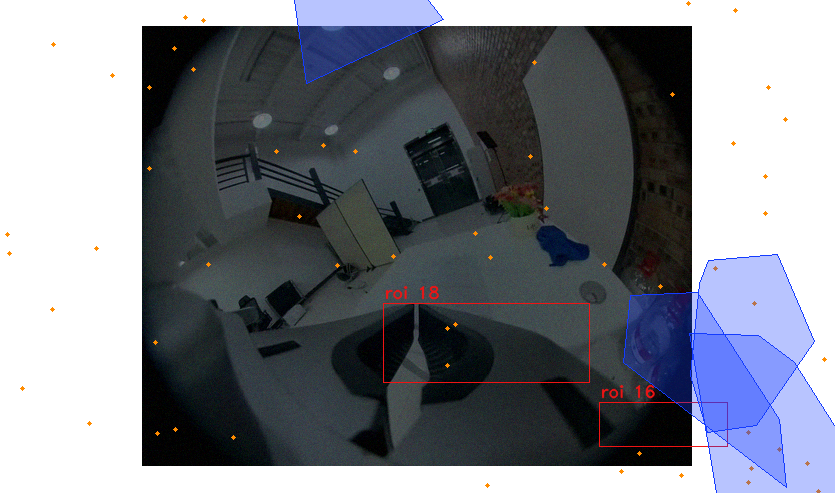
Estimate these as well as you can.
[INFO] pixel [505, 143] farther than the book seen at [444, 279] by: 4.2 ft.
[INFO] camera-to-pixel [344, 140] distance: 15.7 ft.
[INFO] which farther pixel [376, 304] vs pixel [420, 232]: Pixel [420, 232].
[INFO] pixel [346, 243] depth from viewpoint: 9.6 ft.
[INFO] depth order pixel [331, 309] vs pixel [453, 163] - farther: Pixel [453, 163].
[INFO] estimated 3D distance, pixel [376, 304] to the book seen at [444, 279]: 0.9 ft.
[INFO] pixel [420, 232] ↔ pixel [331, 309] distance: 10.6 ft.
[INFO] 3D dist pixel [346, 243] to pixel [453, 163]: 15.1 ft.
